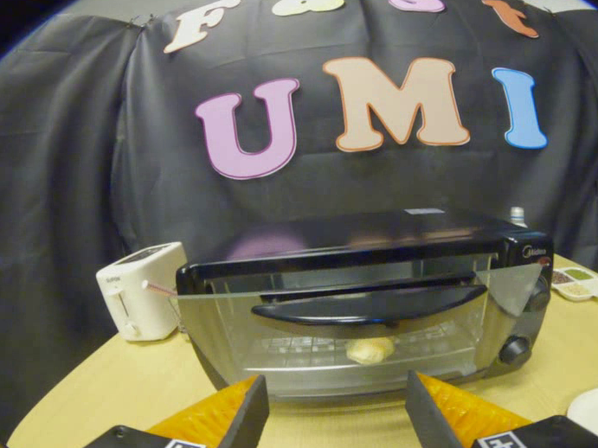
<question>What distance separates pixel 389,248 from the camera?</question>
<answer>around 19.2 centimetres</answer>
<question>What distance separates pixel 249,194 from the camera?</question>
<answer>around 75.9 centimetres</answer>
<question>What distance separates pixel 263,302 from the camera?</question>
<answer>around 17.5 centimetres</answer>
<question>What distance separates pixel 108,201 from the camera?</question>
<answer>around 81.0 centimetres</answer>
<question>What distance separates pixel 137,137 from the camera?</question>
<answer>around 79.1 centimetres</answer>
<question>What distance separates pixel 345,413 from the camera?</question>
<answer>around 23.0 centimetres</answer>
